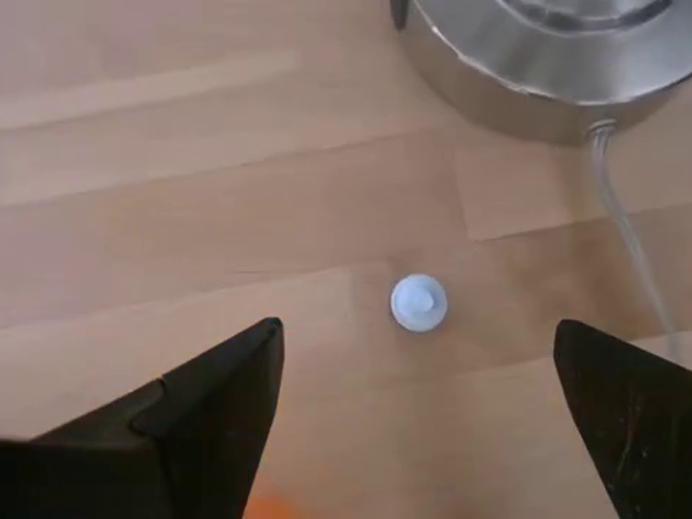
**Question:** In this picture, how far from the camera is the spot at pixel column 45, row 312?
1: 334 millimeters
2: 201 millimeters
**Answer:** 2

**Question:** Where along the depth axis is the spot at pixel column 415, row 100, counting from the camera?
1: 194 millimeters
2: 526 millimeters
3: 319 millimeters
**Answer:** 1

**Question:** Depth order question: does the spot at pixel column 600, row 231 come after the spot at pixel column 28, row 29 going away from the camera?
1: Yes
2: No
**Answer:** 2

